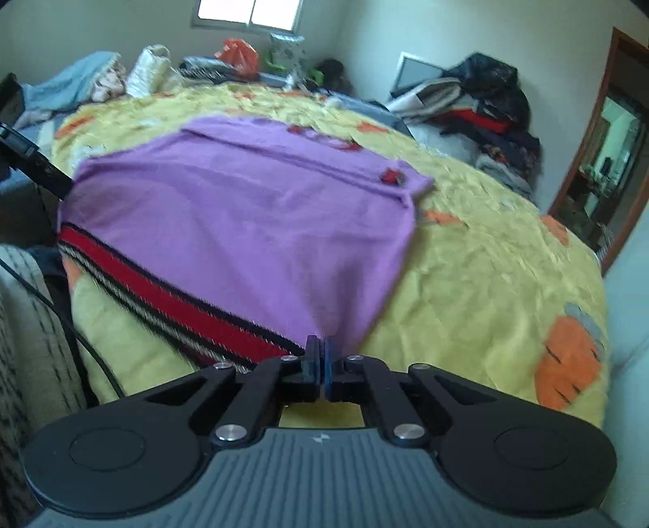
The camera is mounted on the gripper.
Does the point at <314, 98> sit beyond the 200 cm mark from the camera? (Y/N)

N

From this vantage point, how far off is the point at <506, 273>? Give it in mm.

338 mm

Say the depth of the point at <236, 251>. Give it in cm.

25.7 cm

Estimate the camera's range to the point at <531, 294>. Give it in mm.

314 mm

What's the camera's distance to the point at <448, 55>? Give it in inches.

78.8 in

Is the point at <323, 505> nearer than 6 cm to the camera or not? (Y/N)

Y

